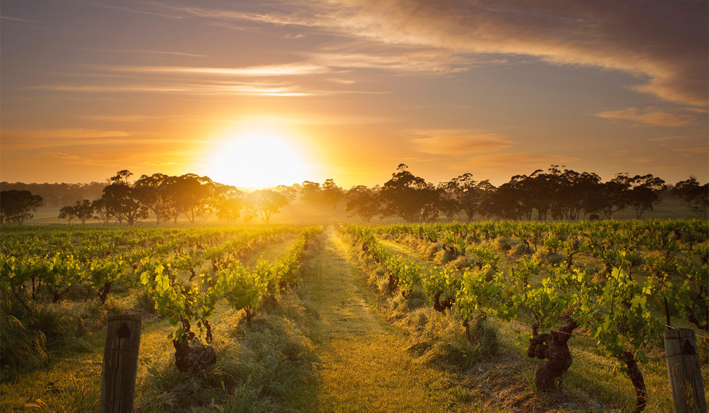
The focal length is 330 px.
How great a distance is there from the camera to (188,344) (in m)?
5.78

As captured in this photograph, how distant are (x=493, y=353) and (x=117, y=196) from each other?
77166 millimetres

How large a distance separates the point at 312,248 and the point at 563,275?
63.5 feet

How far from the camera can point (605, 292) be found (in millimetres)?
4840

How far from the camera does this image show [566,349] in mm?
5262

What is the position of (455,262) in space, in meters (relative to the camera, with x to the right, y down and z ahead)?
(5.24, 2.92, 17.06)

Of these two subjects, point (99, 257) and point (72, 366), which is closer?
point (72, 366)

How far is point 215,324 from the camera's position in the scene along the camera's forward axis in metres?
8.37

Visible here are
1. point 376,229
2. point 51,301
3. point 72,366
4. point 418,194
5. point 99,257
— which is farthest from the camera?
point 418,194

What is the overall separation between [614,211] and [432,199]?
34475 mm

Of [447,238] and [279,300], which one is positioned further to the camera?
[447,238]

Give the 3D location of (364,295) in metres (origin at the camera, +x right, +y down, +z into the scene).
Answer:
(0.39, 3.51, 13.05)

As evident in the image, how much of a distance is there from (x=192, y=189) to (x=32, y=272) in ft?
226

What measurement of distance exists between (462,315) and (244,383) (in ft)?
14.7

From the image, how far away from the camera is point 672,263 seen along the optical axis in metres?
12.2

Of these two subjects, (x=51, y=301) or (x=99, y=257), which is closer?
(x=51, y=301)

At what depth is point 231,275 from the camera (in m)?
7.79

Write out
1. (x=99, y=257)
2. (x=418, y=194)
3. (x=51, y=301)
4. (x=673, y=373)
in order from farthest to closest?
(x=418, y=194) > (x=99, y=257) > (x=51, y=301) > (x=673, y=373)

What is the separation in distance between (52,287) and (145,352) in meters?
4.59

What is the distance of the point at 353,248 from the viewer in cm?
2794

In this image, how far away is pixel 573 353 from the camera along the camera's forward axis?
748 centimetres

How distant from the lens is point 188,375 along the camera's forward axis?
5414mm

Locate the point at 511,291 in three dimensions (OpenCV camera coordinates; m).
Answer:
(5.43, 2.93, 11.42)
